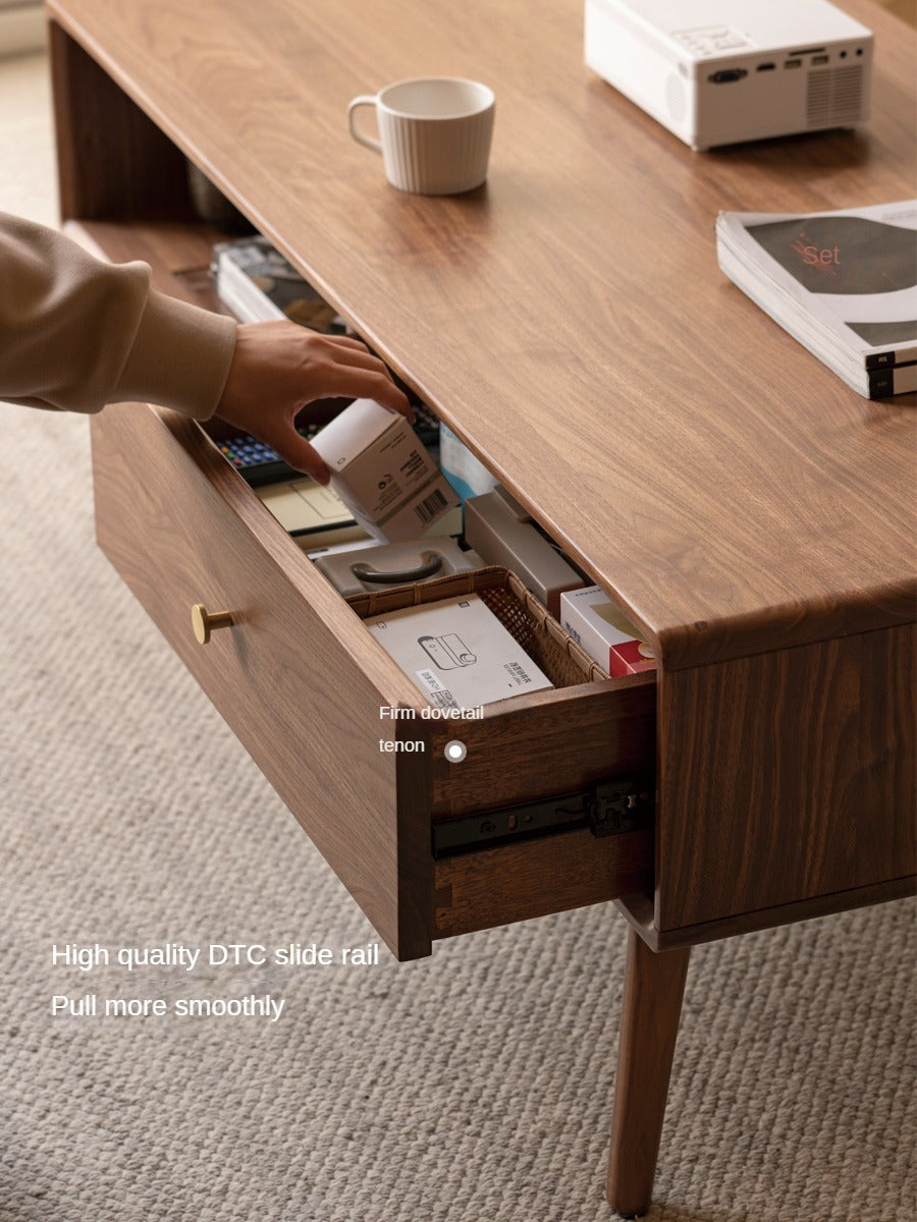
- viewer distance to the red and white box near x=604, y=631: 1.69 metres.
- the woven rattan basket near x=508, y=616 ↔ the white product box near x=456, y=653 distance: 0.09 metres.
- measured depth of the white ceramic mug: 1.99 metres.
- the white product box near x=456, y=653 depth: 1.70 metres.
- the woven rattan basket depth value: 1.78 metres.
